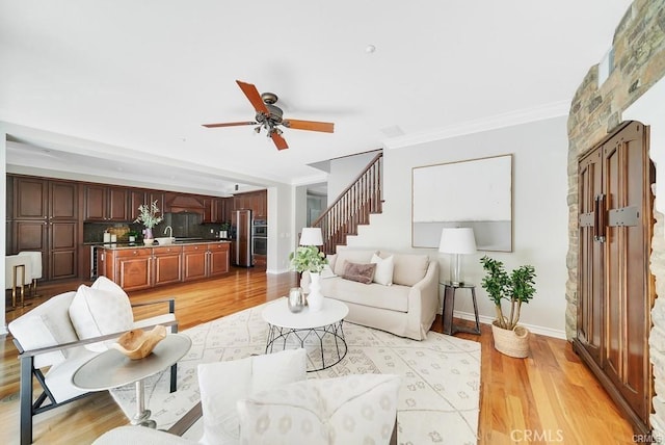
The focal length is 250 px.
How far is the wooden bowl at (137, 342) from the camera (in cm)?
155.1
